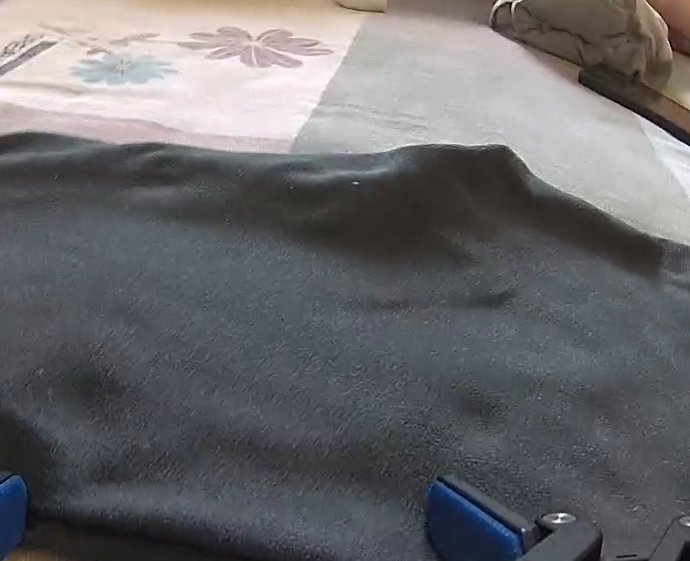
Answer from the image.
### Of the two, pixel (65, 373) and pixel (67, 513), which one is farther back? Tell me briefly.
Pixel (65, 373) is deeper.

### What's the distance between pixel (67, 513) and pixel (510, 527)? Tell me briefly.
My estimate is 0.100 m.

### How far is pixel (117, 376) from me, looking through this camera? Tell me briefly.
Close to 0.160 m.

### What's the distance to pixel (510, 527) from the camera position? Tell me briefly.
Its depth is about 0.100 m.

### Work out how far pixel (545, 227) is from the camera's viewpoint. Tell me briefly.
Estimated at 0.262 m.

### What's the range from the camera to pixel (51, 159)? Tell me briefly.
Maybe 0.227 m.

### How far does pixel (545, 227) sit from pixel (597, 268)? Tell me briefly.
Just about 0.029 m.

